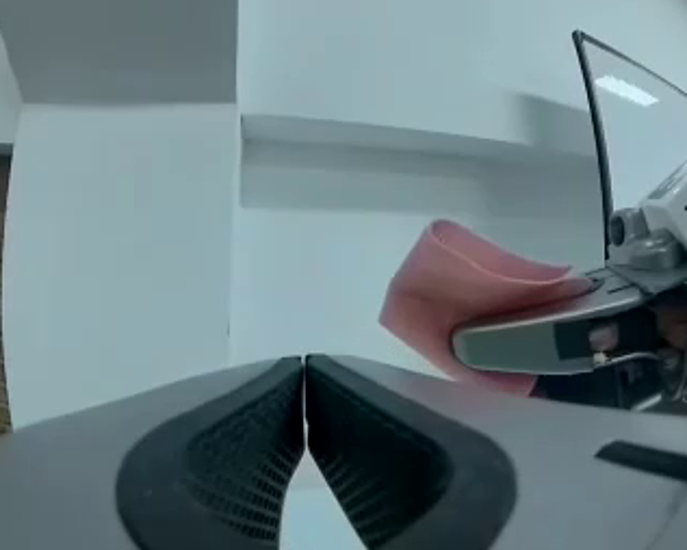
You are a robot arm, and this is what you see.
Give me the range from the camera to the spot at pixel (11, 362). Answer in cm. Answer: 40.4 centimeters
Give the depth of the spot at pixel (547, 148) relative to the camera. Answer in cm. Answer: 67.4 centimeters
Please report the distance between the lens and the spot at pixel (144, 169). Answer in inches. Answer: 17.0 inches
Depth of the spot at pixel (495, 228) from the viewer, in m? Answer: 0.837 meters
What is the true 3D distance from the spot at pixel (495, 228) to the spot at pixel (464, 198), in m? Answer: 0.122 meters
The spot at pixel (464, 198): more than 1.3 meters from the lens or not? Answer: No
